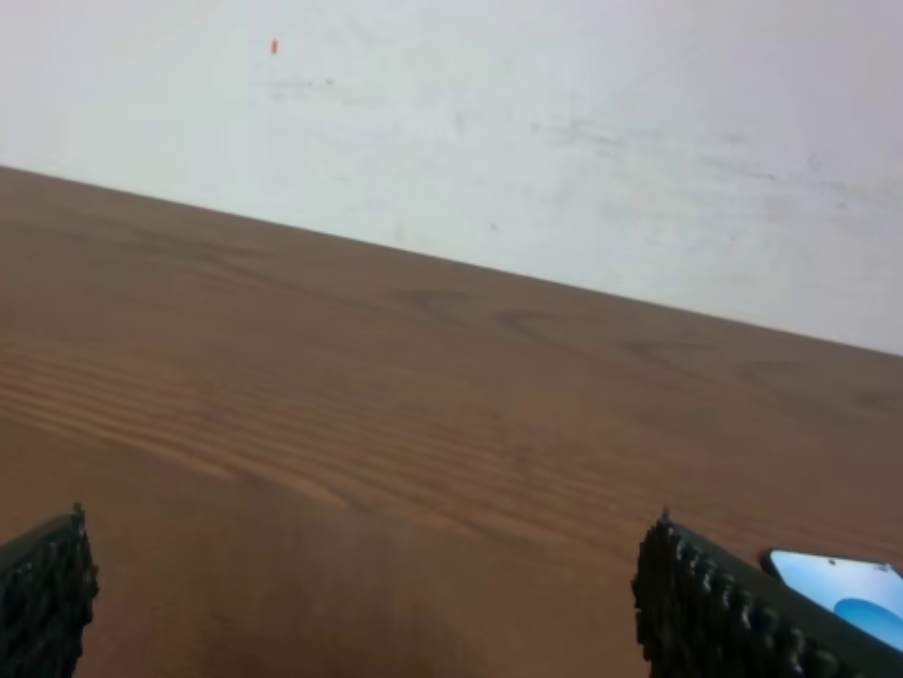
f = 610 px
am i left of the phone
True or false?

True.

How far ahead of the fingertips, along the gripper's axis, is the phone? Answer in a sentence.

That'd be 6.1 inches.

